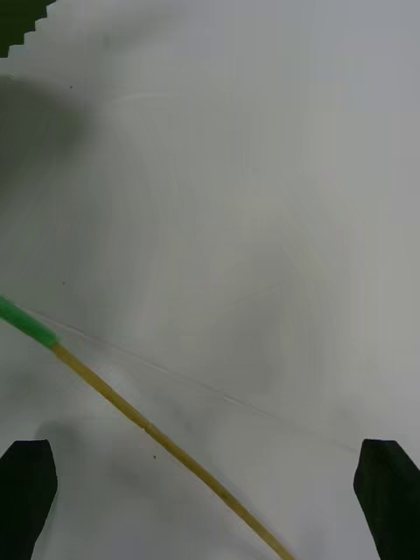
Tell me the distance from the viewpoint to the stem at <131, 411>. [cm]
The camera is separated from the stem at <131, 411> by 11.9 centimeters.

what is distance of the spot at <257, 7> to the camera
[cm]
The depth of the spot at <257, 7> is 17.3 centimeters.

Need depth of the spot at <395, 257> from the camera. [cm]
The depth at the spot at <395, 257> is 17.9 centimeters.

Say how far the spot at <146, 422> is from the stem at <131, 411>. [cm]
In the real scene, the spot at <146, 422> and the stem at <131, 411> are separated by 0.7 centimeters, point to point.

